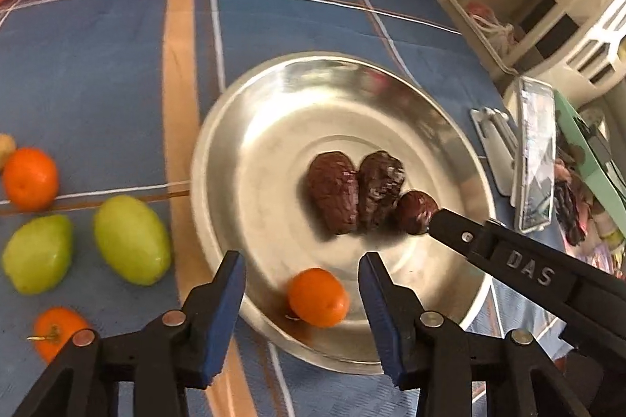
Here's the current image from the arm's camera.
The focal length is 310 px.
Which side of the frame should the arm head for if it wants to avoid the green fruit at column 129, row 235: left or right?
right

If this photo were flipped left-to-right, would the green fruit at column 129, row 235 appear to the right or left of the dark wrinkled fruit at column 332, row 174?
right

